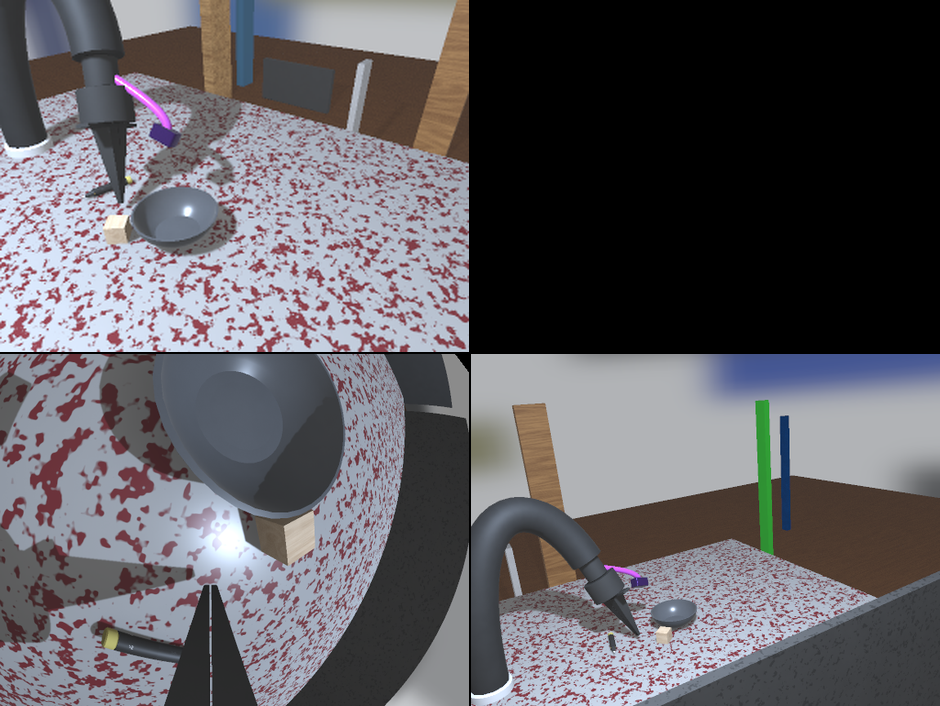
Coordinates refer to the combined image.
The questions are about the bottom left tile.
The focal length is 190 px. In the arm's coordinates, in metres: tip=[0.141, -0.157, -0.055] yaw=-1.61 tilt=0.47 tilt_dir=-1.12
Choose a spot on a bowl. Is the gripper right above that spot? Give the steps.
Bowl: pixel (254, 427)
Spot straight below the gripper: (202, 577)
Offset right in the image ≈ 0.035 m
Offset up in the image ≈ 0.101 m
Image right, in the arm's axes = (cos(yaw), sin(yaw)) = (cos(-1.61), sin(-1.61)) = (-0.039, -0.999)
Image up, in the arm's axes = (-sin(yaw), cos(yaw)) = (0.999, -0.039)
Move = offset right × image right + offset up × image up = 0.035 × (-0.039, -0.999) + 0.101 × (0.999, -0.039) = (0.100, -0.039) m
New position = tip + move = (0.141, -0.157) + (0.100, -0.039) = (0.241, -0.196) m
Distance to move = √(0.100² + (-0.039)²) = 0.107 m
Lined up (within 0.02 m)? 0.107 ≥ 0.02, so no
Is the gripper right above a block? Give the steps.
Block: pixel (286, 536)
Spot straight below the gripper: (202, 577)
Offset right in the image ≈ 0.045 m
Offset up in the image ≈ 0.033 m
Image right, in the arm's axes = (cos(yaw), sin(yaw)) = (cos(-1.61), sin(-1.61)) = (-0.039, -0.999)
Image up, in the arm's axes = (-sin(yaw), cos(yaw)) = (0.999, -0.039)
Move = offset right × image right + offset up × image up = 0.045 × (-0.039, -0.999) + 0.033 × (0.999, -0.039) = (0.031, -0.046) m
New position = tip + move = (0.141, -0.157) + (0.031, -0.046) = (0.172, -0.203) m
Distance to move = √(0.031² + (-0.046)²) = 0.055 m
Lined up (within 0.02 m)? 0.055 ≥ 0.02, so no
